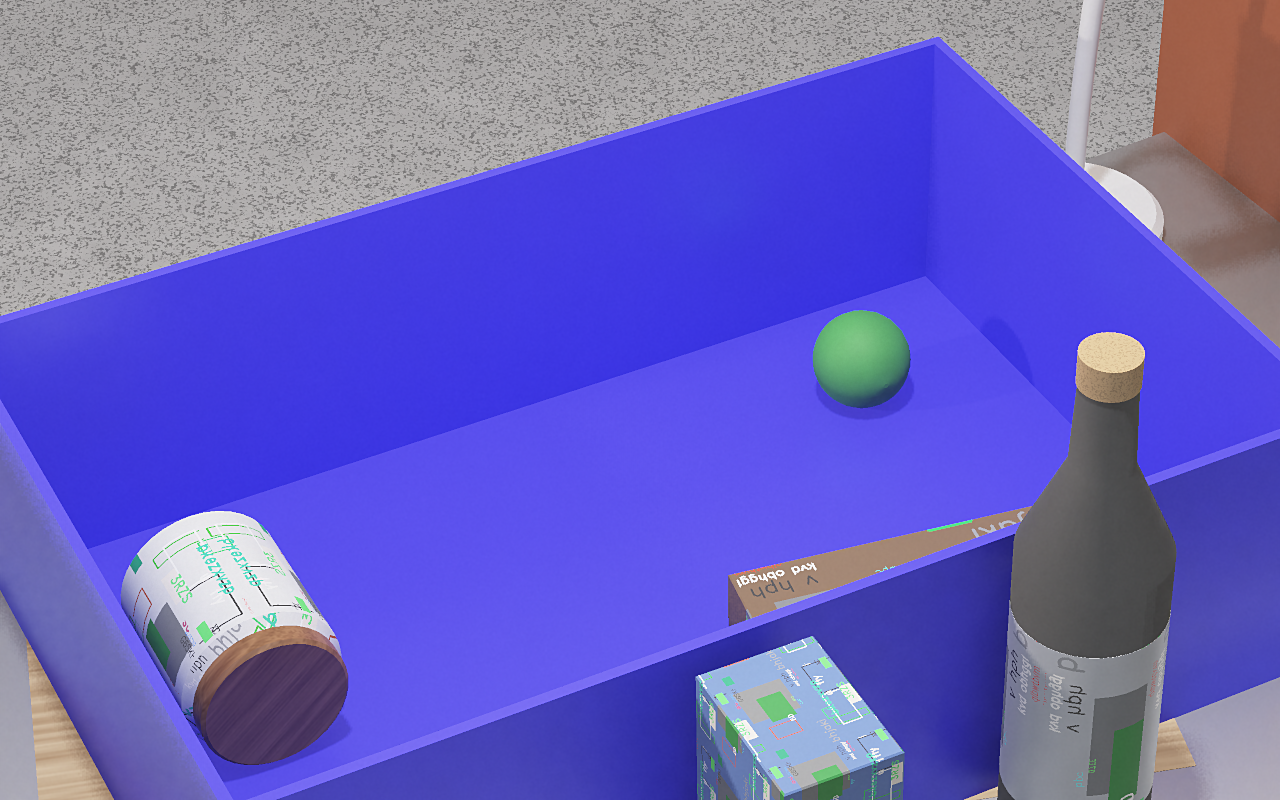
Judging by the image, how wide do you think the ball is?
approximately 0.06 metres
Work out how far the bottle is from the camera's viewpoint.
approximately 1.56 metres
